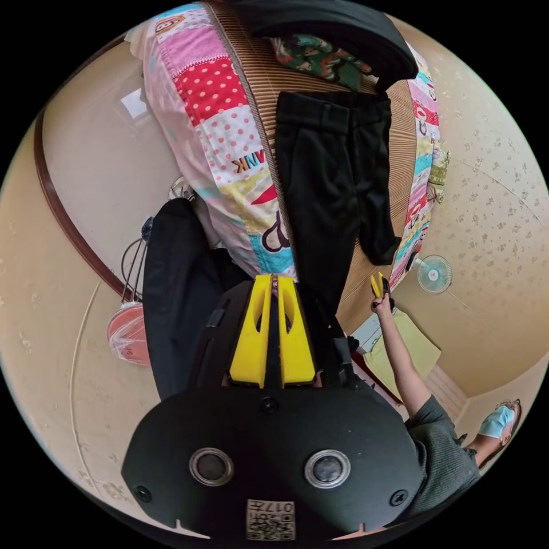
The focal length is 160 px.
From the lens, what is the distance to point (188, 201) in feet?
2.66

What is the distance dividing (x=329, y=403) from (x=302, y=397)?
0.033ft

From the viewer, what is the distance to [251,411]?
45mm

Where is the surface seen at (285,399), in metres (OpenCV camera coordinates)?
(0.003, 0.043, 0.049)

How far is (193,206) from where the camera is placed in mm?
853

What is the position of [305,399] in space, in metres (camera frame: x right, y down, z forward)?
(0.010, 0.043, 0.049)

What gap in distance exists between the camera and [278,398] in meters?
0.05

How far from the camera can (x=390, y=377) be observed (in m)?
1.81

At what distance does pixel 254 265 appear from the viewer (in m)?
0.51

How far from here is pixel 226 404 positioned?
4.6cm

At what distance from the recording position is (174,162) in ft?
2.29
